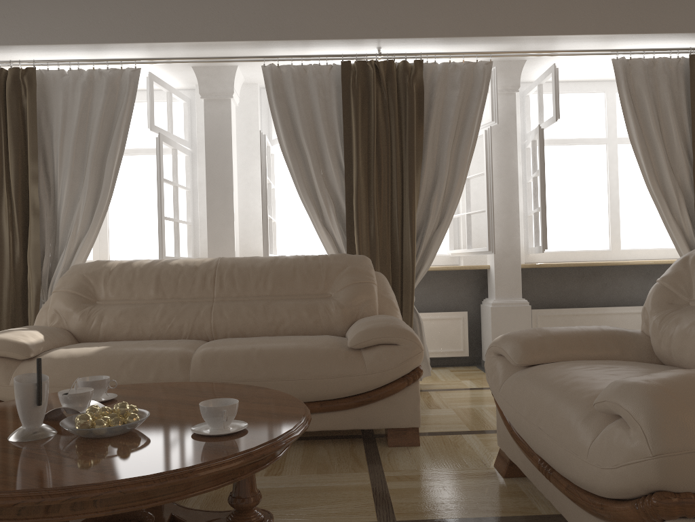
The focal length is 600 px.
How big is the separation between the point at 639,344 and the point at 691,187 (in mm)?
2503

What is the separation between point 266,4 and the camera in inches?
154

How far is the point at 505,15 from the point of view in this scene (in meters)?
3.96

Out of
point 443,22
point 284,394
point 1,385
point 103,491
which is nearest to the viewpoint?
point 103,491

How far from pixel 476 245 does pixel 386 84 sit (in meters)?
1.53

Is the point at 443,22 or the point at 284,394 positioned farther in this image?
the point at 443,22

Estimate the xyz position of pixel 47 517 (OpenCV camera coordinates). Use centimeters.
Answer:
(-62, 53, 125)

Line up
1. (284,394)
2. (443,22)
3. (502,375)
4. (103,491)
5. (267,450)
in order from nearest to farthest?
(103,491)
(267,450)
(284,394)
(502,375)
(443,22)

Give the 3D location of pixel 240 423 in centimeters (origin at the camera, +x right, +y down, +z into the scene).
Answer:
(-29, 45, 166)

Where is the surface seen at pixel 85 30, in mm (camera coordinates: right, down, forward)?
(-1687, -1485, 3880)

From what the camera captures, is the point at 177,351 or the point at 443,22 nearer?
the point at 177,351

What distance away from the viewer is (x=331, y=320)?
321 cm

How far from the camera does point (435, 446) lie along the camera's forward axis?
271cm

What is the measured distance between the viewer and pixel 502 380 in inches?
86.9

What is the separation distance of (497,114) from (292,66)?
1.48 meters

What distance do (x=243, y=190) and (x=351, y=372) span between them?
98.7 inches

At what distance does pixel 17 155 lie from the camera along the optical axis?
397 cm

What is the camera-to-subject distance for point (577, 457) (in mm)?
1494

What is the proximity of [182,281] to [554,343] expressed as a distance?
6.62ft

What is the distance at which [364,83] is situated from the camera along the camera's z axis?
4041mm

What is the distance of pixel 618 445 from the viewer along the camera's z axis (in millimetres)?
1291

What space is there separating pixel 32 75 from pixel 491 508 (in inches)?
151

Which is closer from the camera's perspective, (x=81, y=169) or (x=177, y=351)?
(x=177, y=351)
